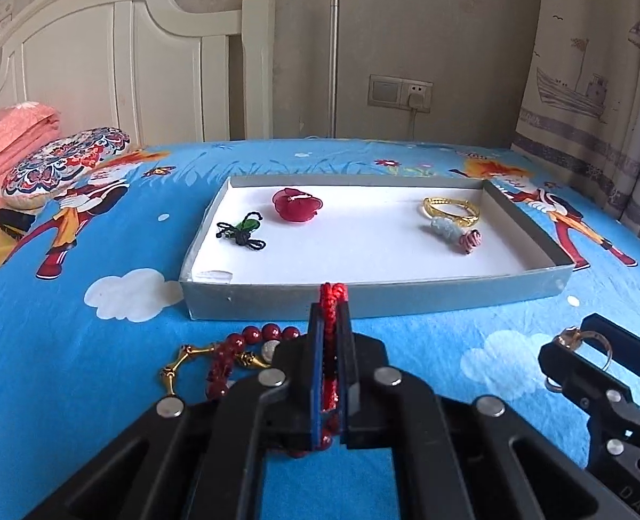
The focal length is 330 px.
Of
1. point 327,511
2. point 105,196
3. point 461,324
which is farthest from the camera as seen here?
point 105,196

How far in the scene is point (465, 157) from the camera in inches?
20.70

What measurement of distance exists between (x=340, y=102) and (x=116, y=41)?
2.431ft

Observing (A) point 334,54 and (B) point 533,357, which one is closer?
(B) point 533,357

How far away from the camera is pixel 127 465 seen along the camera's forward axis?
0.154 feet

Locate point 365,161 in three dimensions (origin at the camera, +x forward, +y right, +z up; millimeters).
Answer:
(468, 67, 145)

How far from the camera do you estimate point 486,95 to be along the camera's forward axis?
2.512 ft

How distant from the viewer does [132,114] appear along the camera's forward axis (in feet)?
2.762

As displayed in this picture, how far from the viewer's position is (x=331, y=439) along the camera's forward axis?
0.462 feet

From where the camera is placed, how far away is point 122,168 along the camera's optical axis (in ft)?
1.368

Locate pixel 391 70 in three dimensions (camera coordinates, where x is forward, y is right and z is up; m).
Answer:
(0.766, 0.191, 0.507)

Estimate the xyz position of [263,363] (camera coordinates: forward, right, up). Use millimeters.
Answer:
(177, -32, -58)

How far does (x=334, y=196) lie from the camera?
33.6cm

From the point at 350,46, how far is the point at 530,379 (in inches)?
33.97

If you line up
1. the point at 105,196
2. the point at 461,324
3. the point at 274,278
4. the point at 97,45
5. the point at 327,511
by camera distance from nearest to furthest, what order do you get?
the point at 327,511, the point at 461,324, the point at 274,278, the point at 105,196, the point at 97,45

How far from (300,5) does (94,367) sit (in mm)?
909

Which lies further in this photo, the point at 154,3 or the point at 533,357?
the point at 154,3

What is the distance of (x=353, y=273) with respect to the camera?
0.251 metres

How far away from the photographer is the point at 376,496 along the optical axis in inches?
4.71

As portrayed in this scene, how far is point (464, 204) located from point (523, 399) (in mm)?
240

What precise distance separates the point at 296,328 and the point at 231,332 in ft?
0.139

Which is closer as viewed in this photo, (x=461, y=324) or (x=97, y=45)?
(x=461, y=324)

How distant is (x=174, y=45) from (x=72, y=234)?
0.735m
